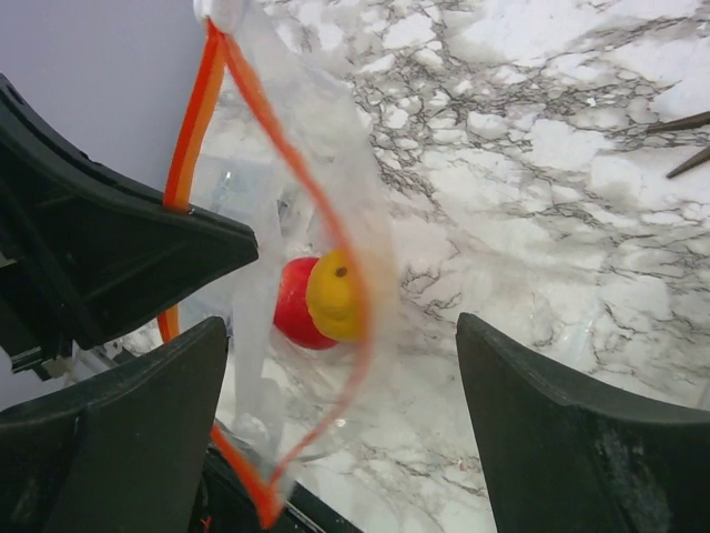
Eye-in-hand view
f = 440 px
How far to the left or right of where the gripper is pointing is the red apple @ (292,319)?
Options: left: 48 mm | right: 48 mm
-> left: 48 mm
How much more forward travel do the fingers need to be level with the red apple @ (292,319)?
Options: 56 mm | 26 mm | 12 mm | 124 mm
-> 124 mm
